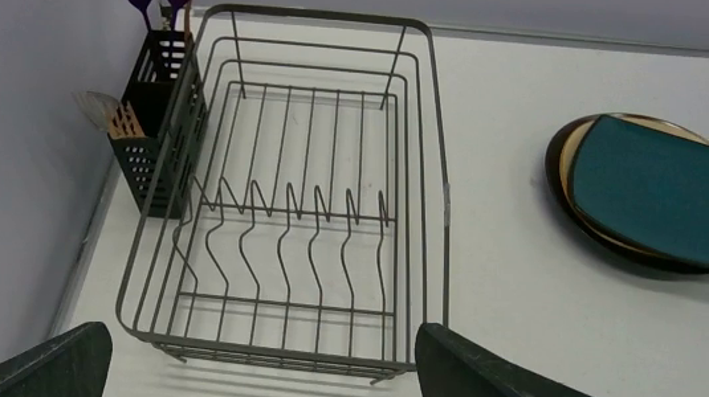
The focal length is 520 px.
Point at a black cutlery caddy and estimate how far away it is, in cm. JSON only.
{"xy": [164, 97], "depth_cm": 50.0}
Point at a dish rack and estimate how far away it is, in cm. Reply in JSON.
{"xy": [304, 257], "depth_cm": 53.9}
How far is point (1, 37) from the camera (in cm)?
41.8
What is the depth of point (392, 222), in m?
0.56
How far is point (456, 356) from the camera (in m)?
0.12
